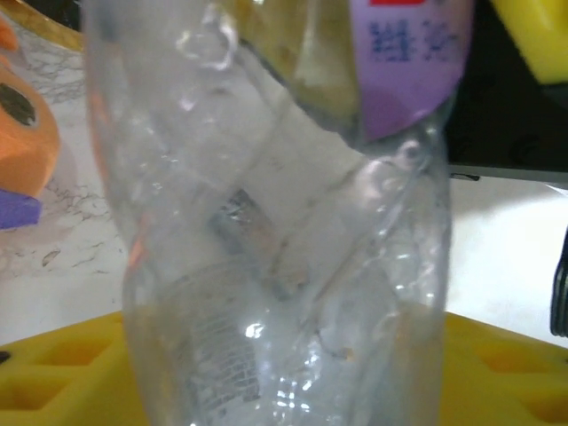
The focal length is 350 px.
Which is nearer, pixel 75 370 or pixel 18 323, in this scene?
pixel 75 370

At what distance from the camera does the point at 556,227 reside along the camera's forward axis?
0.497m

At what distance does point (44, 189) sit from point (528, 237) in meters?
0.607

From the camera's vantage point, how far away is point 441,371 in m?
0.068

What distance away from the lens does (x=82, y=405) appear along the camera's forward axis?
55 millimetres

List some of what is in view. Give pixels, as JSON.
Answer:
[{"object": "crumpled clear bottle", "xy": [275, 232]}]

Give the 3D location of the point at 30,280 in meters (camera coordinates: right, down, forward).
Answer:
(-0.156, 0.043, 0.213)

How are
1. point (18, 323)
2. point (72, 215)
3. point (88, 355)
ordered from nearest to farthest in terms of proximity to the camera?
point (88, 355)
point (18, 323)
point (72, 215)

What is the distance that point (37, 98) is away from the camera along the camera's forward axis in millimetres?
188

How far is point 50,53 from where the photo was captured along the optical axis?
0.309m

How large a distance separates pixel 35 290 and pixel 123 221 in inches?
3.27

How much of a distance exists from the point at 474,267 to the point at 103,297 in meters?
0.547

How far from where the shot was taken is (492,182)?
516mm

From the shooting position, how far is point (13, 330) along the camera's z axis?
0.641 feet

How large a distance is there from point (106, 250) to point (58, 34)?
0.691ft

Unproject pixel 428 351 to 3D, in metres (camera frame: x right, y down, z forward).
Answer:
(0.031, 0.030, 0.074)

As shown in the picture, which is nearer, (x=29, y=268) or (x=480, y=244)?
(x=29, y=268)

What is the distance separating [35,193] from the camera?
0.578 ft
